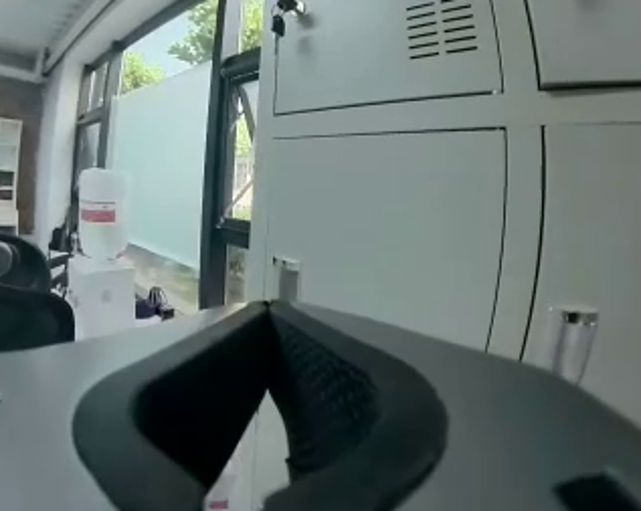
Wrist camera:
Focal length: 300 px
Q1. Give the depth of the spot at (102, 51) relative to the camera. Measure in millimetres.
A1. 2189

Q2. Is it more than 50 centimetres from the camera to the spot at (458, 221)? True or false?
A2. False

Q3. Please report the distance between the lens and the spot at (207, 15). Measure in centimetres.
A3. 143.1

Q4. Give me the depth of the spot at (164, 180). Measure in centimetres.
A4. 184.7

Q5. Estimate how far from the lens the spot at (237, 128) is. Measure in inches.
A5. 58.3

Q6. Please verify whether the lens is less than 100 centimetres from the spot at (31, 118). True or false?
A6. False

